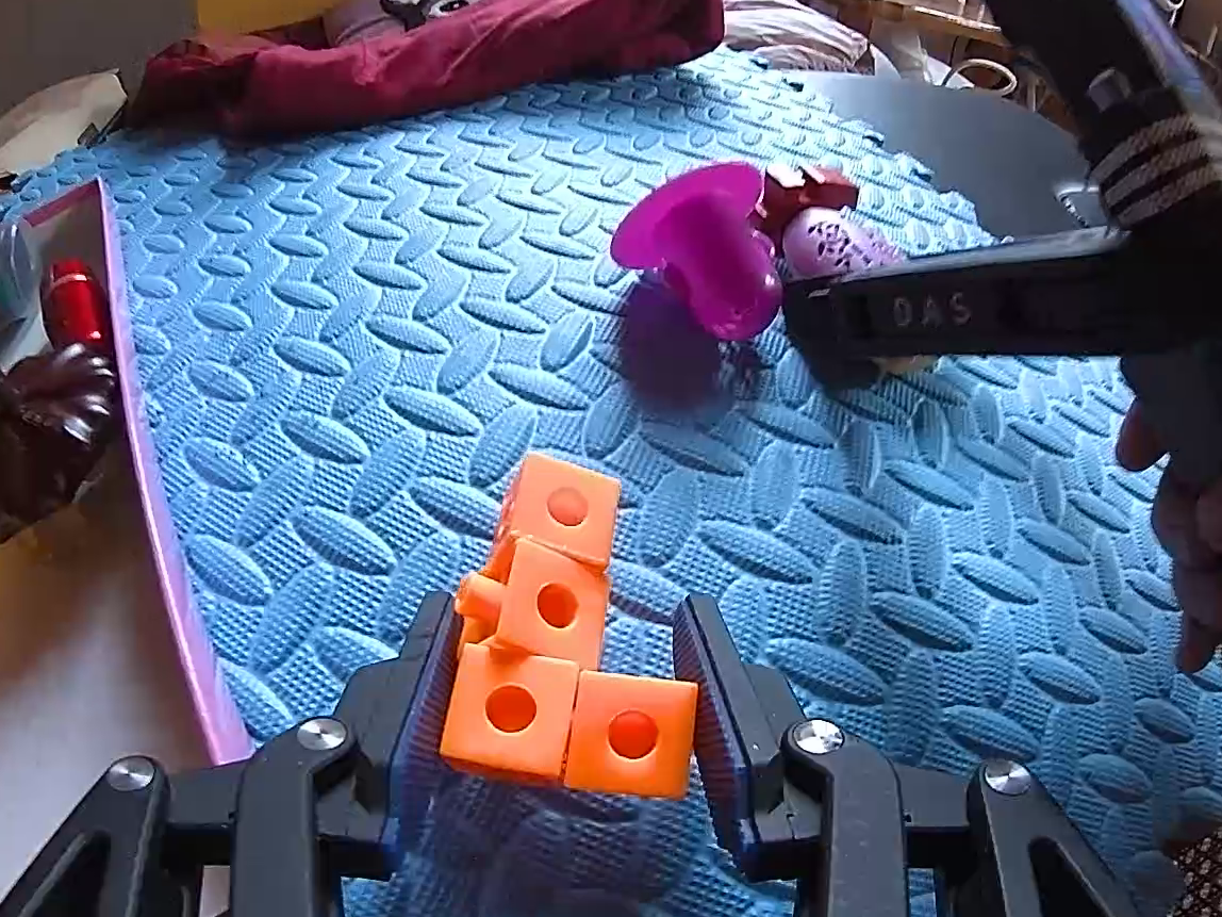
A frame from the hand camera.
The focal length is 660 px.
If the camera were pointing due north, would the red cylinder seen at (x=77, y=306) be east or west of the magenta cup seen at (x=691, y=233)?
west
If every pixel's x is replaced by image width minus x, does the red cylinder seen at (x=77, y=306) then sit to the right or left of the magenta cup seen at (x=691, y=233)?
right
